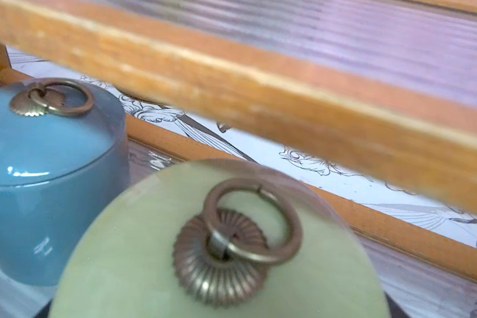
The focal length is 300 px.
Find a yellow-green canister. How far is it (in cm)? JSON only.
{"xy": [215, 316], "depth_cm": 6.0}
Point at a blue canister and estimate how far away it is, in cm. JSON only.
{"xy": [37, 171], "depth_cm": 12.0}
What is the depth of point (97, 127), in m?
0.13
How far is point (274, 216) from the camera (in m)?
0.08
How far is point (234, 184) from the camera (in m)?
0.09
